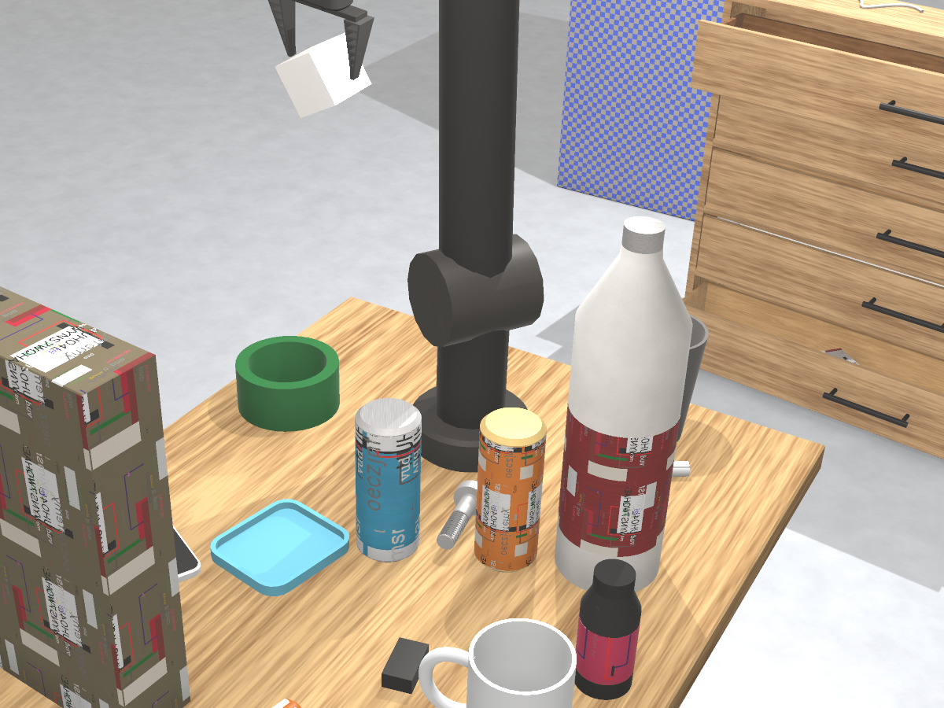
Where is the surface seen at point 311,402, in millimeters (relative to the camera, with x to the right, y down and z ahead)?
(-152, 46, 1254)

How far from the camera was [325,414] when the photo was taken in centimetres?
127.3

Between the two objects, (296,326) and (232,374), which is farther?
(296,326)

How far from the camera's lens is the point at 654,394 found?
3.218 ft

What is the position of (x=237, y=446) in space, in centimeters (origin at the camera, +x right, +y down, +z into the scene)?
(-22.0, 8.6, 123.8)

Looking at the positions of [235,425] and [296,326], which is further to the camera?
[296,326]

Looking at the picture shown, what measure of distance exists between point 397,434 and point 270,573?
165mm

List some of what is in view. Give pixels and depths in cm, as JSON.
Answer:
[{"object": "block", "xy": [403, 665], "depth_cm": 98.1}, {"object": "bottle", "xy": [623, 412], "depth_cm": 98.6}]

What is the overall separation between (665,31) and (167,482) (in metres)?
2.37

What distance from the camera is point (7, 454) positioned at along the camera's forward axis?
2.771ft

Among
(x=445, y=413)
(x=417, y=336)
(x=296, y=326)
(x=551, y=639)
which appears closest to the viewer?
(x=551, y=639)

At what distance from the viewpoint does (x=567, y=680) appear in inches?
34.41

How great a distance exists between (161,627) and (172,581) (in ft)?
0.11

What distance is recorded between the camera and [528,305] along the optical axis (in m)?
1.16

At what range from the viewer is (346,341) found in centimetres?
141.2

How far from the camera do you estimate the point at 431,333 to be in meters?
1.17

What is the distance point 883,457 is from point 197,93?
2.31 metres

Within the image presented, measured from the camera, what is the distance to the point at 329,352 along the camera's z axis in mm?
1296
